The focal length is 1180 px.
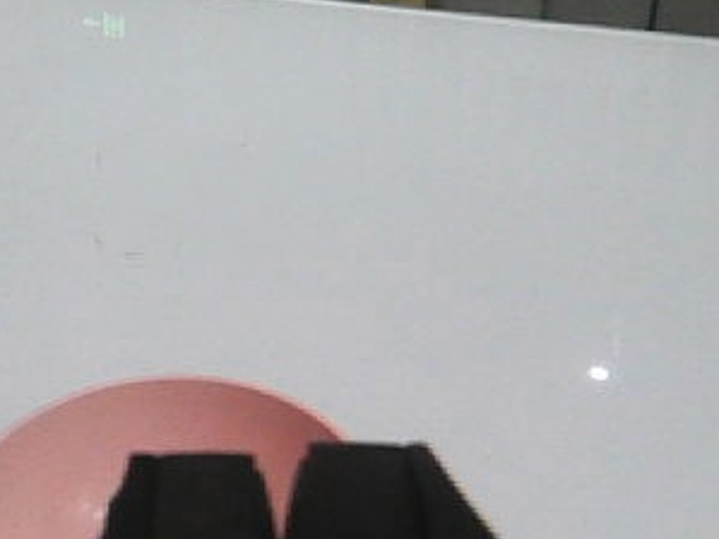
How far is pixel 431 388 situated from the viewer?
0.516 meters

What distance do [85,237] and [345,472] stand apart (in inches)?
20.40

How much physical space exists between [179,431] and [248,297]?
0.153 m

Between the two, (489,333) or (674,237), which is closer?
(489,333)

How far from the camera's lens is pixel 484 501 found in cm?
45.8

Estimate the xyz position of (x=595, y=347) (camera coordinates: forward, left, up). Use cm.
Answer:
(54.7, -10.5, -3.5)

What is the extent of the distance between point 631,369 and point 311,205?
19.6cm

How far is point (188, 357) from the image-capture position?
0.525 metres

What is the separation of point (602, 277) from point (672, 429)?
0.112m

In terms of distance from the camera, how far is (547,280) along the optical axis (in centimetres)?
59.3

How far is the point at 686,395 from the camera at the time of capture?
0.523 metres

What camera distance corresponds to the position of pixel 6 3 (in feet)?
2.889

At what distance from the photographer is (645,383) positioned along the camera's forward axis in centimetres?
52.7

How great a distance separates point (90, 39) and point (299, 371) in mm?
407

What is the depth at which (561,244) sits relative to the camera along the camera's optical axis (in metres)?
0.622

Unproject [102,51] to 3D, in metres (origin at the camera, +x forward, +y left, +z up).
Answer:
(0.811, 0.180, 0.152)

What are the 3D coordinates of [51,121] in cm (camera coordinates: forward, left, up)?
(71.7, 19.0, 9.1)

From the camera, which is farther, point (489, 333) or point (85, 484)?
point (489, 333)

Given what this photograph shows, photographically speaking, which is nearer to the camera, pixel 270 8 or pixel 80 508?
pixel 80 508

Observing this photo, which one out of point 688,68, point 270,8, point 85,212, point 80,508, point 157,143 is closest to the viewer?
point 80,508

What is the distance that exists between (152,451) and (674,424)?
0.220m

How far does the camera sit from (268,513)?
0.102 m

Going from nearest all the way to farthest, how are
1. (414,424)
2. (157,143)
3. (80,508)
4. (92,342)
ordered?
(80,508) < (414,424) < (92,342) < (157,143)
